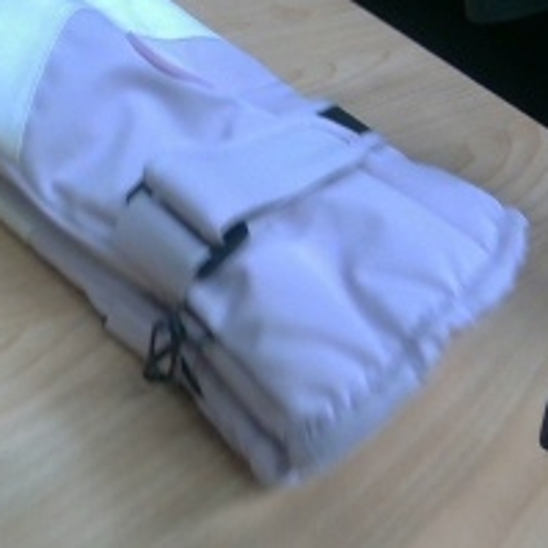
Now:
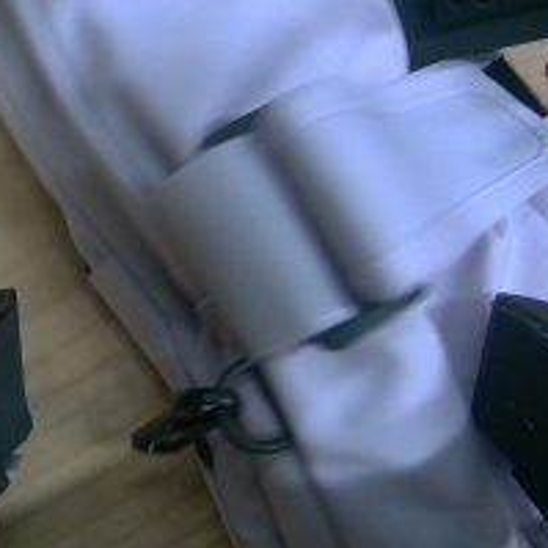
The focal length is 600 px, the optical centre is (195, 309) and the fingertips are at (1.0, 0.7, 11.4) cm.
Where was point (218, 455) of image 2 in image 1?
[204, 387]
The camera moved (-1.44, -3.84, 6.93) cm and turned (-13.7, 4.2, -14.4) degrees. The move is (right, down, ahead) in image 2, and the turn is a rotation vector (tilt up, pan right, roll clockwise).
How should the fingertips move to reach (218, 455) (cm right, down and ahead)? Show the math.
Same point in image 1: (204, 387)
Lens distortion: small
With the camera's turn undone = (204, 387) rotated by (13.7, -4.2, 14.4) degrees = (159, 239)
Parallax in y = 239 − 455 = -216 px
Pixels from centre = 239 − 309 = -70 px
Depth = (focal length × move down − pixels from centre × move ahead) ÷ parallax = (600 × (-3.84) − (-70) × 6.93) ÷ (-216) = (-2304 − (-485.1)) ÷ (-216) = -1818.9 ÷ (-216) = 8.4 cm
Right of the camera = (x − centre x) × depth ÷ focal length = (218 − 195) × 8.4 ÷ 600 = 0.3 cm
Down from the camera = (y − centre y) × depth ÷ focal length = (455 − 309) × 8.4 ÷ 600 = 2.0 cm
Offset = (right, down, depth) − fingertips = (0.3, 2.0, 8.4) − (1.0, 0.7, 11.4) = (-0.7, 1.3, -3.0) cm
Would the fingertips close on that exact spot? maybe
